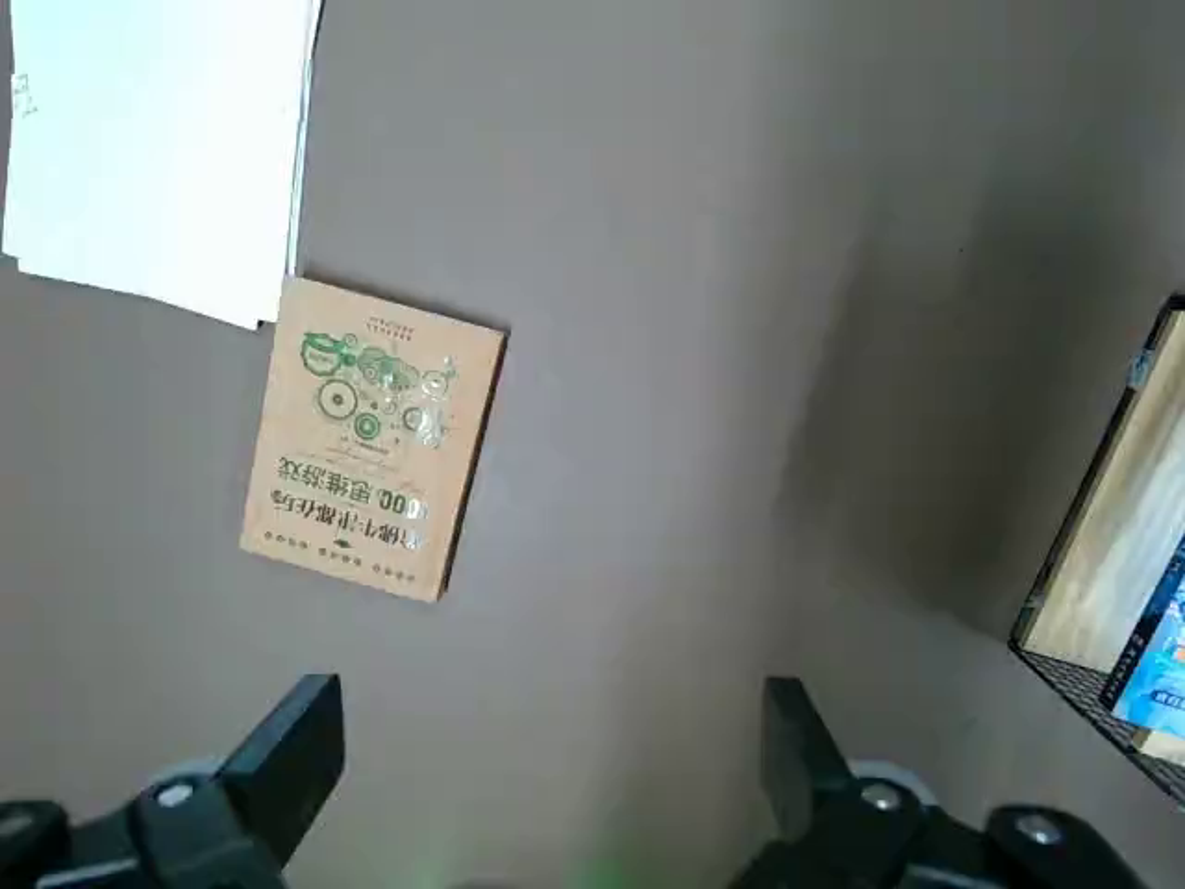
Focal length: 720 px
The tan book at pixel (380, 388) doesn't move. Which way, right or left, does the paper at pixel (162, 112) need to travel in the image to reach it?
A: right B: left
A: right
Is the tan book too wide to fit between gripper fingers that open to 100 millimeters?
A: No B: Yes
B: Yes
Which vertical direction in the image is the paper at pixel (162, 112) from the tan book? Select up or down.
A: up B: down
A: up
